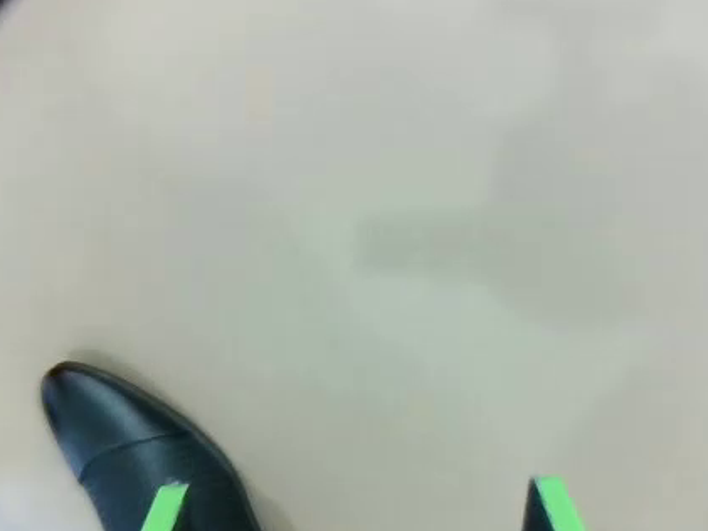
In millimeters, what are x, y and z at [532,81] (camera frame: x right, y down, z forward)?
(92, -97, 299)

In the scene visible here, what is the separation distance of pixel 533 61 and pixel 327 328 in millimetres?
185

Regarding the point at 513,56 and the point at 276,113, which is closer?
the point at 513,56

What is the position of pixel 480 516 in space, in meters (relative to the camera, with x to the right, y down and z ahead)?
(0.078, 0.153, 0.347)

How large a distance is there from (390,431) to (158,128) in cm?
22.5

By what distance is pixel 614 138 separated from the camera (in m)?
0.295

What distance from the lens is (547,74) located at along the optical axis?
0.973ft

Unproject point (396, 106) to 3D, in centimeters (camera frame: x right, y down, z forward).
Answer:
(2.2, -8.4, 31.5)

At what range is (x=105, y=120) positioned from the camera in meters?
0.347

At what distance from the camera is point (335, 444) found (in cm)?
35.6

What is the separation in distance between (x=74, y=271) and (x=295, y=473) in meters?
0.193

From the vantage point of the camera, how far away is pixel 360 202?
32.7cm

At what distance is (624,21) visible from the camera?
0.282 meters

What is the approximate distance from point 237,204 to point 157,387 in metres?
0.132

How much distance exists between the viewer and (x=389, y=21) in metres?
0.307

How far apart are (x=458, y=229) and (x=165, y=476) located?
8.71 inches

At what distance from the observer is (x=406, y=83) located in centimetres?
31.1

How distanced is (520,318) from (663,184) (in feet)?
0.353

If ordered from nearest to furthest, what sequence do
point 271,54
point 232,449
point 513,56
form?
1. point 513,56
2. point 271,54
3. point 232,449

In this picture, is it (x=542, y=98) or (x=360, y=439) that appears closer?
(x=542, y=98)

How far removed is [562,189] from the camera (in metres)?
0.305

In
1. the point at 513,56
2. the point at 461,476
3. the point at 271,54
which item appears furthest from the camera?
the point at 461,476

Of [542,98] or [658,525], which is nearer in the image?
[542,98]
